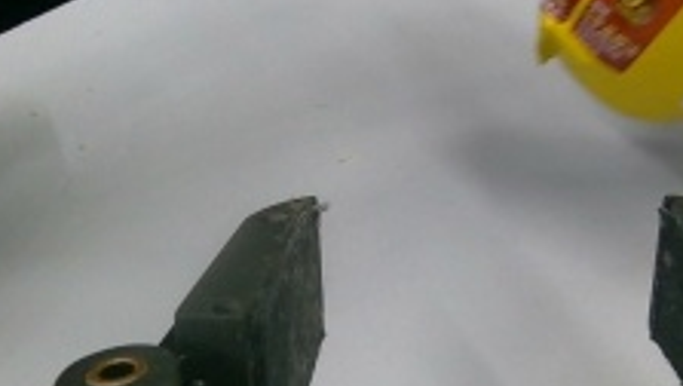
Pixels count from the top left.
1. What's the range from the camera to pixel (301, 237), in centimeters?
9.5
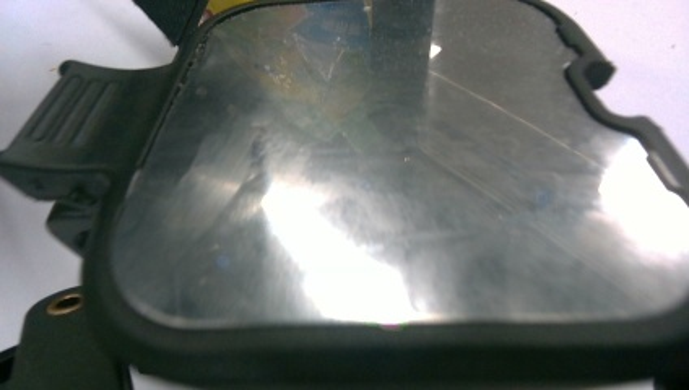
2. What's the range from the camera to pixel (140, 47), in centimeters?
22.4
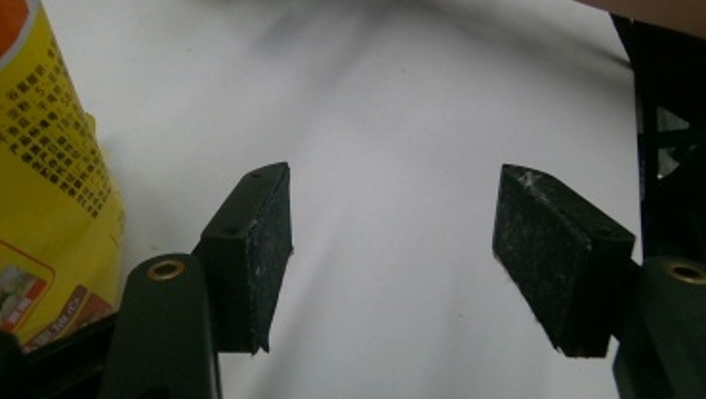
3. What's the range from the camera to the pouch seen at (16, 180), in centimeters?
8.1
